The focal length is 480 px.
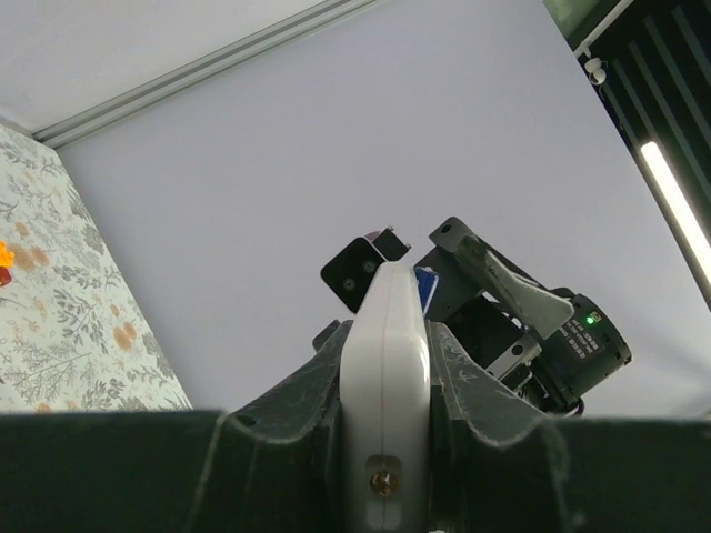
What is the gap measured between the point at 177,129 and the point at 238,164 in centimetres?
12.7

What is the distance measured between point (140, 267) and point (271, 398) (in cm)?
87.8

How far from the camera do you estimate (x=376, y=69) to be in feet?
2.994

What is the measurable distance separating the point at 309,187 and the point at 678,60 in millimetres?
2146

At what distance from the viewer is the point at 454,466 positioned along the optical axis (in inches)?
2.93

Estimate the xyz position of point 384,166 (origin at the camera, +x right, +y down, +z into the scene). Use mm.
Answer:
(57, -189, 902)

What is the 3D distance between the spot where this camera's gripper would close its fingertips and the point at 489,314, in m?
0.132

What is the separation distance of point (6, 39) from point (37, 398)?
465mm

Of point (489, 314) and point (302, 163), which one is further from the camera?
point (302, 163)

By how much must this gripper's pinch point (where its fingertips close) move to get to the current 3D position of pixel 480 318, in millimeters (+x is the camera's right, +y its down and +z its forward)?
(58, 9, 118)

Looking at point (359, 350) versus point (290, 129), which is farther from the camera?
point (290, 129)

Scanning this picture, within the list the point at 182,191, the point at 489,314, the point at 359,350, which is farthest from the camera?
the point at 182,191

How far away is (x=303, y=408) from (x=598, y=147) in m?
0.983

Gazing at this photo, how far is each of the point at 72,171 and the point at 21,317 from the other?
429 mm

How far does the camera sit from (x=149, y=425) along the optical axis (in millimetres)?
36

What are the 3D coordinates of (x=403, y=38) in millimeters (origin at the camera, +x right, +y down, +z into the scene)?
(94, -439, 916)

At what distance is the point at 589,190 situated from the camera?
2.928 feet

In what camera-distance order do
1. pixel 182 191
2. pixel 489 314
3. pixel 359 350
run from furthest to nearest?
pixel 182 191 > pixel 489 314 > pixel 359 350

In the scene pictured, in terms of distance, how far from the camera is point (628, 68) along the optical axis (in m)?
2.414

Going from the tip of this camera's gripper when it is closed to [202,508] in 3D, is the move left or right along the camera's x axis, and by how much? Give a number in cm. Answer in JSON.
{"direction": "left", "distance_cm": 2.5}

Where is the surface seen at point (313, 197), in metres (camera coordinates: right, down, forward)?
(-0.075, -0.128, 0.899)

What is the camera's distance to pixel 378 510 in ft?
0.285

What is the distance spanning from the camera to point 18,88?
0.751m

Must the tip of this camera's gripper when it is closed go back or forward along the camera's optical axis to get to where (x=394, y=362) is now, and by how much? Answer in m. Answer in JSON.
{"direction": "back", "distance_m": 0.064}

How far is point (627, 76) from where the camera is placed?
7.894 feet

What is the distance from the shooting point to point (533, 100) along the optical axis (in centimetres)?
90.5
